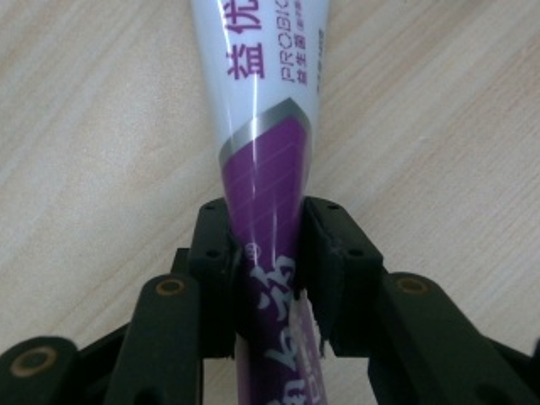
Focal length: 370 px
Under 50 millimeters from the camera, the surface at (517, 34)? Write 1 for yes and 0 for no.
0
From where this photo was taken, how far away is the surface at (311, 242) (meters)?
Estimated at 0.087 meters.
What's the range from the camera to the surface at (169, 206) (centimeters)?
10.6 centimeters.
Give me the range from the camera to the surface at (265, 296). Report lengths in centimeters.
Around 8.1 centimeters.
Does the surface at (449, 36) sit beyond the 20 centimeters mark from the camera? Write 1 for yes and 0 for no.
0
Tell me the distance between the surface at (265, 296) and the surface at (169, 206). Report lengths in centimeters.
approx 4.3 centimeters
